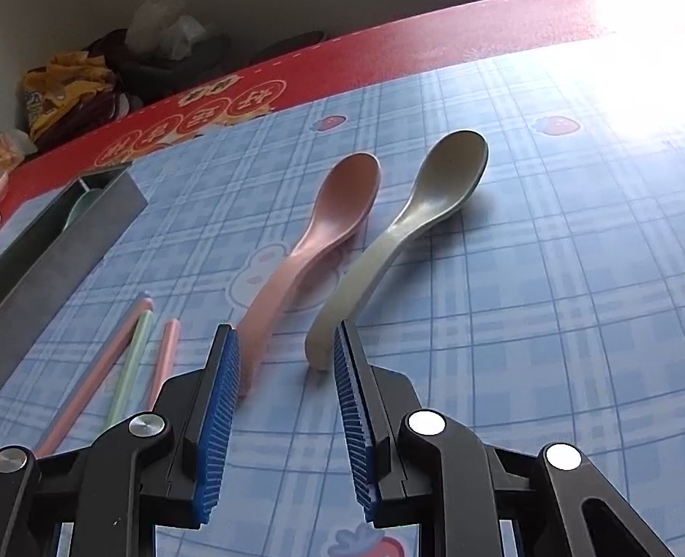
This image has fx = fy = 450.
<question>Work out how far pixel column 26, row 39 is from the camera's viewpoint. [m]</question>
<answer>0.91m.</answer>
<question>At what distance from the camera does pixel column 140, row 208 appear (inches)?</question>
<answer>14in.</answer>
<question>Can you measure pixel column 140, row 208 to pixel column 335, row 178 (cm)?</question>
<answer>20cm.</answer>
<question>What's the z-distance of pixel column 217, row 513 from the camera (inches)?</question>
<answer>6in.</answer>
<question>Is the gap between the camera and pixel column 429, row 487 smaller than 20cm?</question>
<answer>Yes.</answer>
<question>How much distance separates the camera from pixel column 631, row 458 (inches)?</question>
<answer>5in.</answer>
